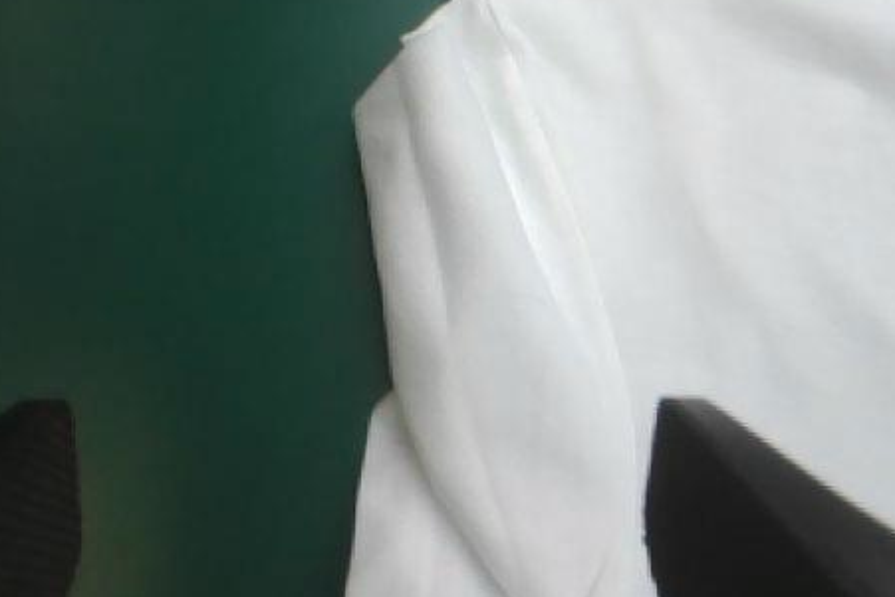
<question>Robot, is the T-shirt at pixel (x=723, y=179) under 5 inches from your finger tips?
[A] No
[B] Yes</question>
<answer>A</answer>
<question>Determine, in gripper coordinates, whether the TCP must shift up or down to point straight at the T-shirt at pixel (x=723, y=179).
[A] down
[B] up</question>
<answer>A</answer>
